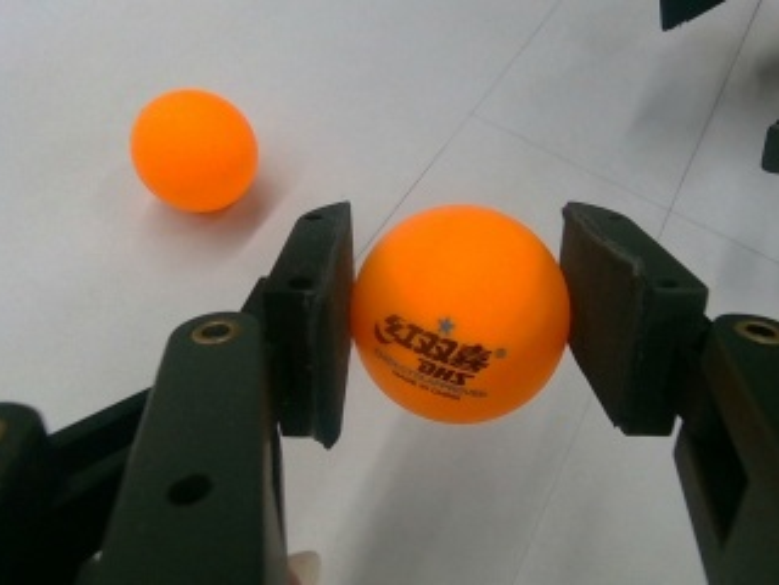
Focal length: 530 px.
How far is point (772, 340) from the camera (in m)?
0.074
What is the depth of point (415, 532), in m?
0.145
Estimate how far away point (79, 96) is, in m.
0.214
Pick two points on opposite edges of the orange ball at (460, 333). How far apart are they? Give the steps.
Physical size ≈ 4.4 cm
Edge pixels: (460, 205), (460, 422)
Size in the image = 422 - 205 = 217 px
